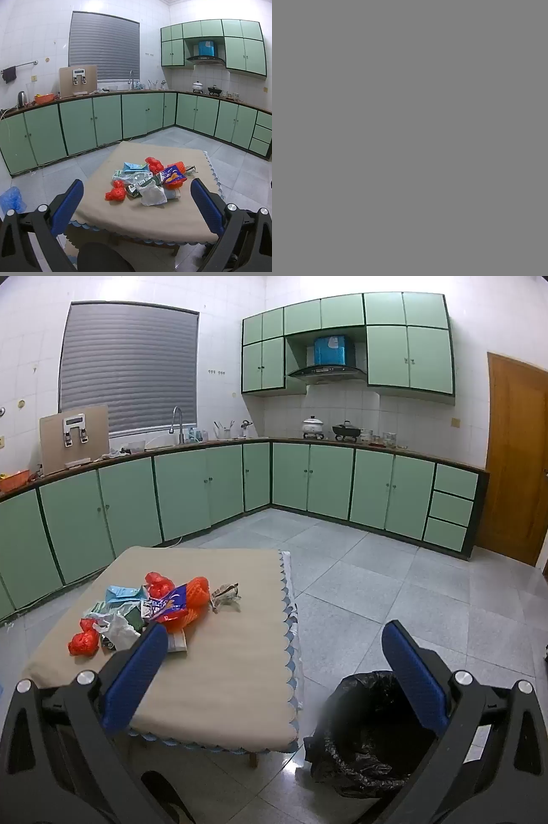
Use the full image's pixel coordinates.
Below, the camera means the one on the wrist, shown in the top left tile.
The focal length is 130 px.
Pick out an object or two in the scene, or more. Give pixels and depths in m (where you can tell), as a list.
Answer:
- white crumpled bag [153,194]: 0.397 m
- purple snack packet [173,175]: 0.438 m
- blue plastic bag [12,200]
- beige cloth [128,215]: 0.368 m

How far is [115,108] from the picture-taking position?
1.810 metres

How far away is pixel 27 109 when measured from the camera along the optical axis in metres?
1.068

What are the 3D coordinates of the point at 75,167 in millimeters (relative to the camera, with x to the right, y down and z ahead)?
(-715, 363, 1436)

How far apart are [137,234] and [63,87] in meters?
1.751

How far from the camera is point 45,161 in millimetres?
1362

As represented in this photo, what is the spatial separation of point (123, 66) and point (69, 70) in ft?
3.610

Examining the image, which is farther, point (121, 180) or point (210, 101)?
point (210, 101)

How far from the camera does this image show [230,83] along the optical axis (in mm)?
2008

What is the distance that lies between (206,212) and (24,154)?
68.95 inches

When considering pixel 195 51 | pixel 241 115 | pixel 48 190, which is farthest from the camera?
pixel 195 51

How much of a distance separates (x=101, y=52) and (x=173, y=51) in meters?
1.557

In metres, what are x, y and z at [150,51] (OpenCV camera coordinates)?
(0.318, -1.862, 2.474)

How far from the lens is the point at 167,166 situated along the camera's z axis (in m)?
0.618

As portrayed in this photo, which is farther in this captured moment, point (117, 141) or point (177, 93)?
point (177, 93)

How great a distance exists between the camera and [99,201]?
42.1 cm

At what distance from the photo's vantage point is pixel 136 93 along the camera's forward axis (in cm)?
194.7

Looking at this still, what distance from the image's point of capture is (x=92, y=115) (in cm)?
163.6
